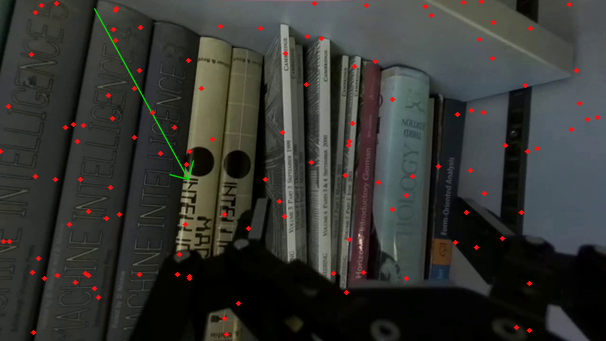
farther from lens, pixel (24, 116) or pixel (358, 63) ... pixel (358, 63)
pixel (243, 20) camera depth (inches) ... 9.1
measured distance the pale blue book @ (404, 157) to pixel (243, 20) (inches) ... 6.3
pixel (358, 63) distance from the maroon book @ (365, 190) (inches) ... 3.9
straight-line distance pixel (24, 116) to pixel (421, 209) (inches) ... 11.3
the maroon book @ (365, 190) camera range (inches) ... 10.1
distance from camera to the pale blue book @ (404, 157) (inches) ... 10.2
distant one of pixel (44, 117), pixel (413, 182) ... pixel (413, 182)
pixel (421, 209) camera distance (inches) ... 10.4
